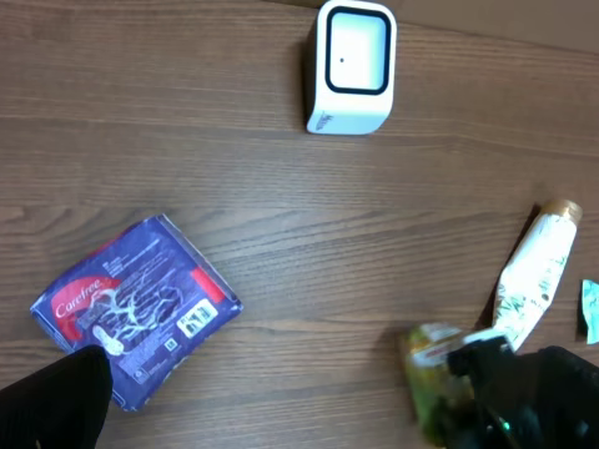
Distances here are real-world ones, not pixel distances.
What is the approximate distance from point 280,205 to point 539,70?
0.453 m

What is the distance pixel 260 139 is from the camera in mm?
462

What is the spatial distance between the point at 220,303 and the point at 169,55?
10.97 inches

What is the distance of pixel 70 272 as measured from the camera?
35.2 cm

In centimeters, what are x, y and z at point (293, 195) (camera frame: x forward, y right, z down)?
(46.2, -0.6, -3.3)

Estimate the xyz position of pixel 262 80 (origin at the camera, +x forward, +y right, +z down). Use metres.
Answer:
(0.473, -0.042, -0.167)

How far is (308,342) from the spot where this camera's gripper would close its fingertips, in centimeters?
36.0

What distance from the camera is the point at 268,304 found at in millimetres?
438

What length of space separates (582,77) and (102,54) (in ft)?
2.204

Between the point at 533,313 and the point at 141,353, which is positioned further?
the point at 533,313

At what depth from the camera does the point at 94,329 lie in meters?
0.340

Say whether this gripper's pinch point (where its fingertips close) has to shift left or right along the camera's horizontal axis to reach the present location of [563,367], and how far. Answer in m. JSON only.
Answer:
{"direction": "right", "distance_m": 0.052}

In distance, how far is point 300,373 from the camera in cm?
43.5

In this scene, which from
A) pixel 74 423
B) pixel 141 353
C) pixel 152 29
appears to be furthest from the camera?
pixel 152 29

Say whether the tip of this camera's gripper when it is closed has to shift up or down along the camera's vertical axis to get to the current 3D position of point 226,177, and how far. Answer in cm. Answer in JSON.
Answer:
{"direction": "up", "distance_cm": 8.5}

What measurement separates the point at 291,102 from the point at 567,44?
18.30 inches

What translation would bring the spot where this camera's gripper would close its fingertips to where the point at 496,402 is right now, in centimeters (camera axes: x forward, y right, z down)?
(17.0, 12.9, 8.6)

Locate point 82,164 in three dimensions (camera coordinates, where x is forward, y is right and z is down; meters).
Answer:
(0.412, -0.216, -0.060)

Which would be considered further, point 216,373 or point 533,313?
point 533,313

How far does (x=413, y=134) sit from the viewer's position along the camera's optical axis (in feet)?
1.688

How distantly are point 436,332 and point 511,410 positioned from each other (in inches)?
7.23

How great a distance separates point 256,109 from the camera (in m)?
0.466

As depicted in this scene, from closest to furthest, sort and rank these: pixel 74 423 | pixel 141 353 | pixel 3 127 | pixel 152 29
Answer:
pixel 74 423
pixel 141 353
pixel 3 127
pixel 152 29

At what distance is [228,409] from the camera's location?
1.352 ft

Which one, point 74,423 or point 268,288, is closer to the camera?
point 74,423

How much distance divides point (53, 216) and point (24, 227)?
0.026 metres

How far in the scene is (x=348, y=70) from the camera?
42.2cm
